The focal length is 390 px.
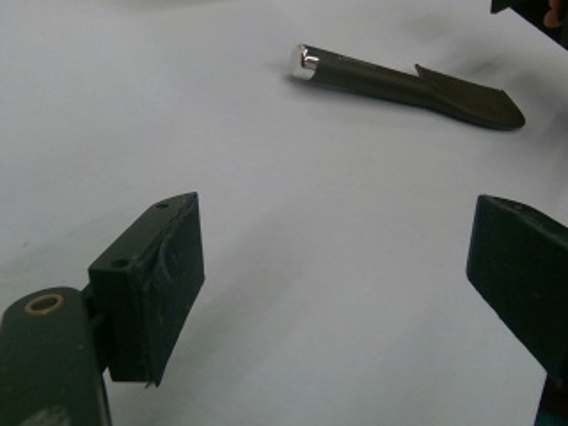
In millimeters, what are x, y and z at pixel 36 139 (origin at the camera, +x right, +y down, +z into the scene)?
(-97, -29, 154)

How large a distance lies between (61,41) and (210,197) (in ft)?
0.357

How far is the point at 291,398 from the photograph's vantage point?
0.438 ft

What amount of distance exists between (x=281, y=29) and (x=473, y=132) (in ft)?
0.517

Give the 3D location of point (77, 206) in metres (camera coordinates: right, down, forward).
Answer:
(-0.076, -0.002, 0.144)

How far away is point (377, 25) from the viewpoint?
320 mm

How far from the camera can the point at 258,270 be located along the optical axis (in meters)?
0.156

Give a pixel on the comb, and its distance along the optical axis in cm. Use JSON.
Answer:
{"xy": [416, 84], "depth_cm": 25.7}

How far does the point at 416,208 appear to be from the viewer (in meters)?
0.212

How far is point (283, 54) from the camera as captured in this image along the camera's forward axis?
0.815 ft

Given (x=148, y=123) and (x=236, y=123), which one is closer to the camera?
(x=148, y=123)

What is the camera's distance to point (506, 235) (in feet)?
0.288

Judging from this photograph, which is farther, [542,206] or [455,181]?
[542,206]

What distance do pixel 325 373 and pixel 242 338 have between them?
3.4cm

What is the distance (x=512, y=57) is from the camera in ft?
1.272

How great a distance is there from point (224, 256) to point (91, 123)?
0.082 meters

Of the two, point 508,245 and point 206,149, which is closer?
point 508,245

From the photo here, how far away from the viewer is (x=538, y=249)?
0.261 feet
